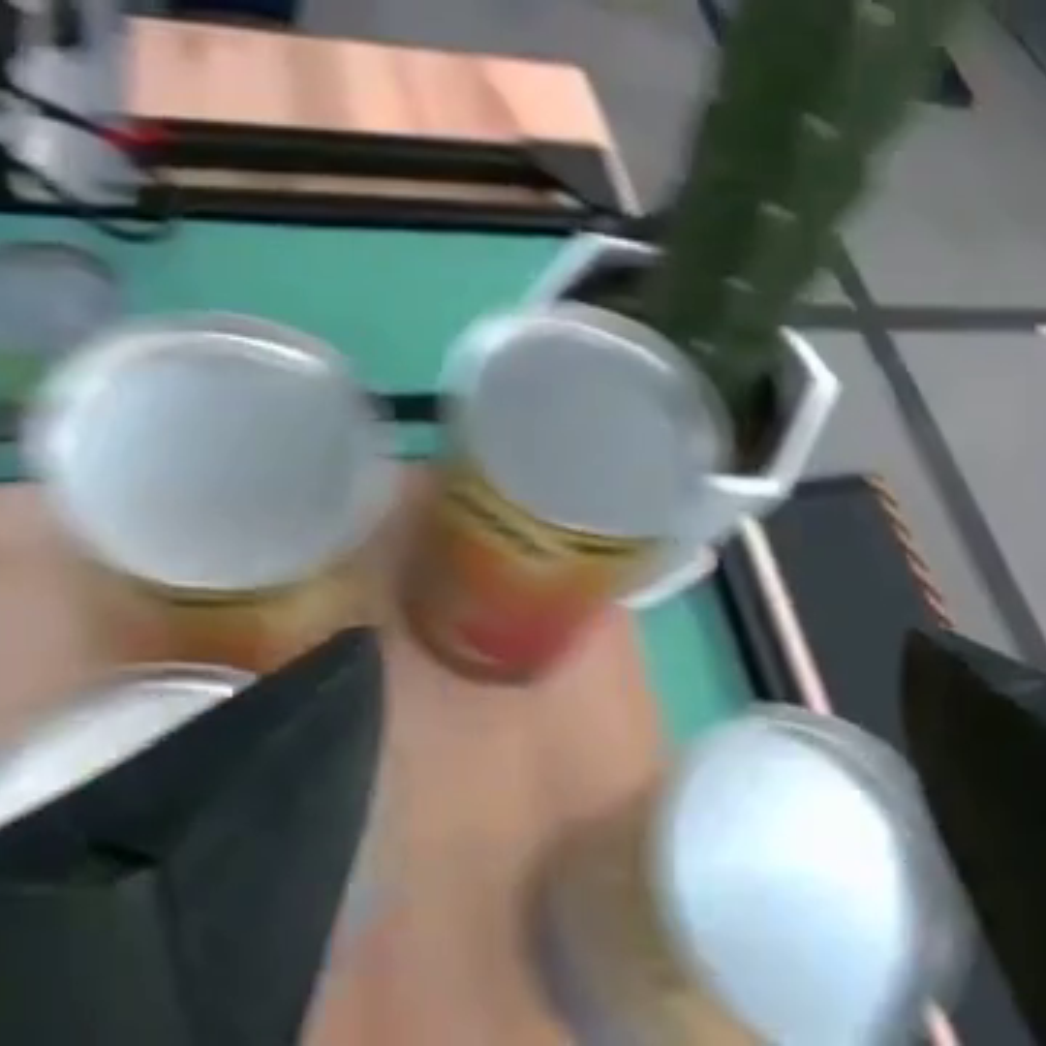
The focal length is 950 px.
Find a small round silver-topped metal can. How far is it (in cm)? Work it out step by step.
Pixel: (204, 422)
Edges: (78, 543), (378, 425)
Span in pixels = sqrt((378 - 78)**2 + (543 - 425)**2) = 322 px
Physical span ~ 6.5 cm
Distance = focal length * physical span / span in pixels = 950 * 6.5 / 322 = 19.2 cm
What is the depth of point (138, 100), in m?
0.556
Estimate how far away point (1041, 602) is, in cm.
173.1
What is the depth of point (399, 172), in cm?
58.4
